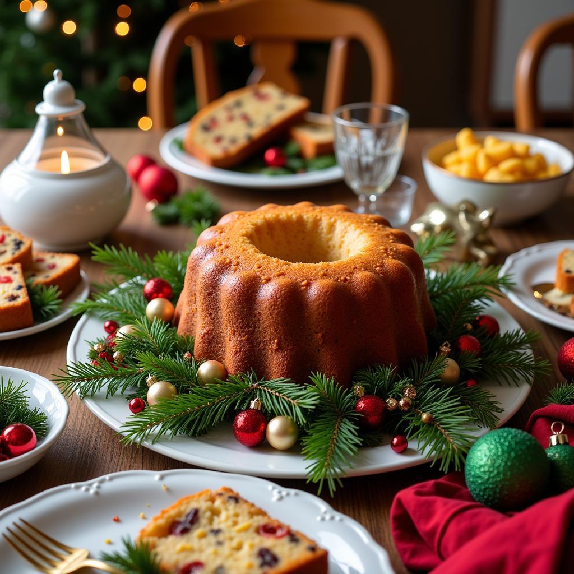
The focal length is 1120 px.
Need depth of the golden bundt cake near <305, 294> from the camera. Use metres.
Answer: ~0.912 m.
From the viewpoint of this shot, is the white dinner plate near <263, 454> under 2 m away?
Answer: Yep.
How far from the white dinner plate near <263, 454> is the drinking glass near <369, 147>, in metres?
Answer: ~0.519 m.
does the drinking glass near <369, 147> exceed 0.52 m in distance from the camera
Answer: Yep.
